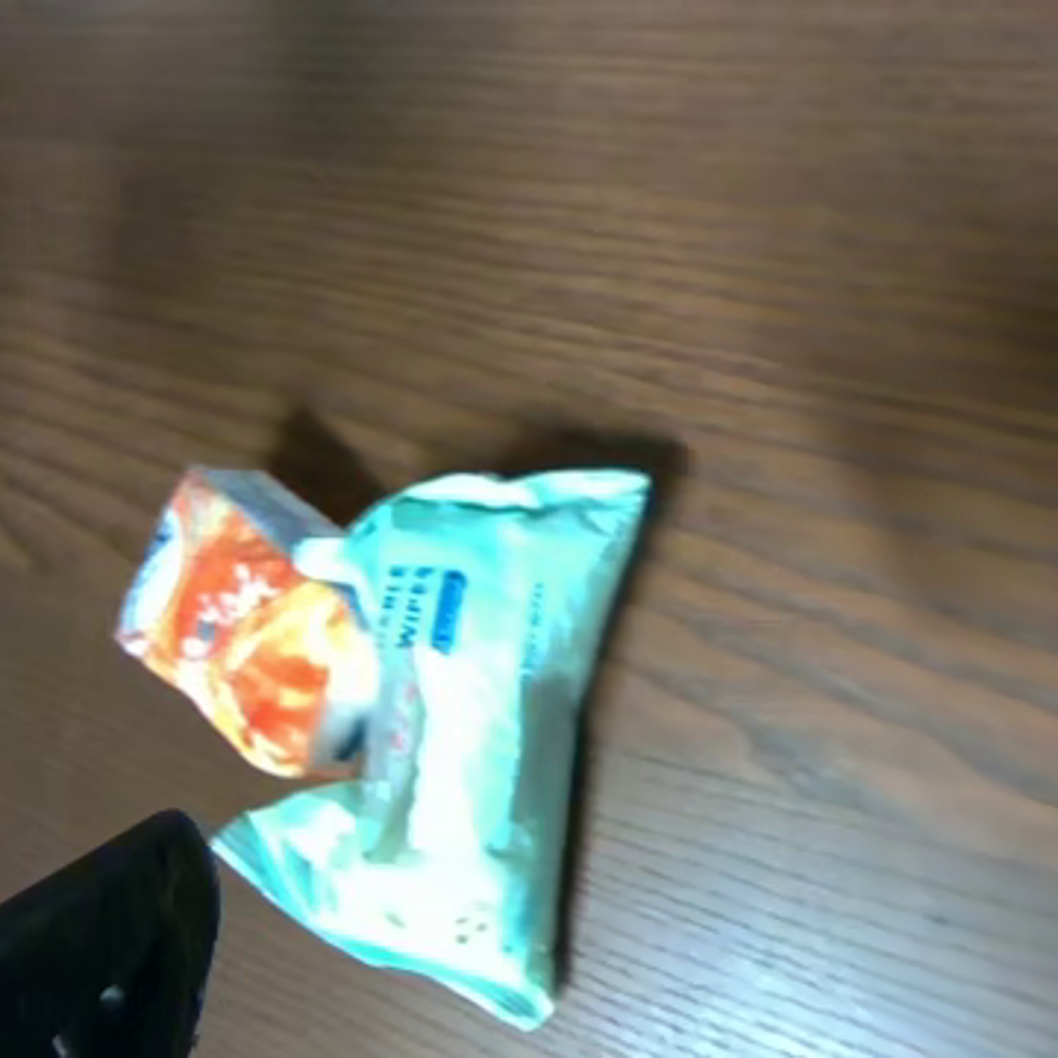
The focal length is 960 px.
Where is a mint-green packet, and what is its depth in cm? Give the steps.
Pixel: (409, 856)
Edge pixels: (375, 964), (466, 476)
Span in pixels = √((466 − 375)² + (964 − 476)²) = 496 px
True span ≈ 10.9 cm
Depth = focal length × true span ÷ span in pixels = 960 × 10.9 ÷ 496 = 21.1 cm
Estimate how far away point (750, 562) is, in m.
0.220
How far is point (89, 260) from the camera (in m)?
0.309
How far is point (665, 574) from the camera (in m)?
0.227
